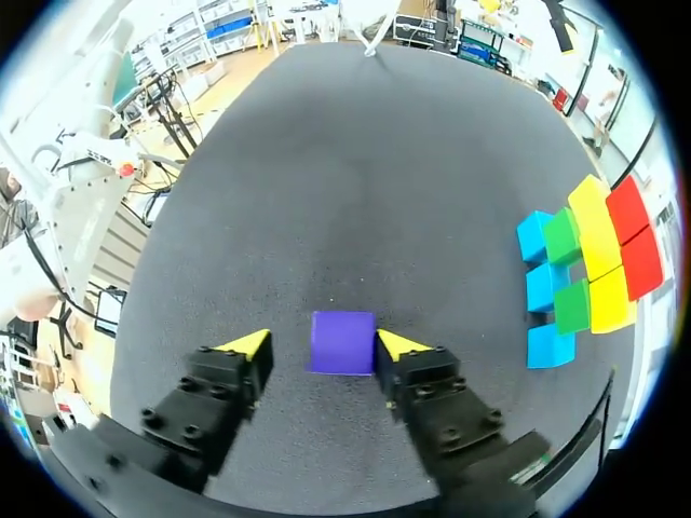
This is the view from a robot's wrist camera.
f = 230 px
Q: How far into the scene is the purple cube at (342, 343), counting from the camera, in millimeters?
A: 97
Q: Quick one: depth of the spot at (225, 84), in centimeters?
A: 195.9
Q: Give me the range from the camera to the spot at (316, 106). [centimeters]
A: 22.5
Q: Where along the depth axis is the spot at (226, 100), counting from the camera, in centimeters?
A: 173.1
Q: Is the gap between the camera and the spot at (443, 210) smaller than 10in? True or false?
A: True.
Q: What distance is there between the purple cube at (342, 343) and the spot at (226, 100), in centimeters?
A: 247.4
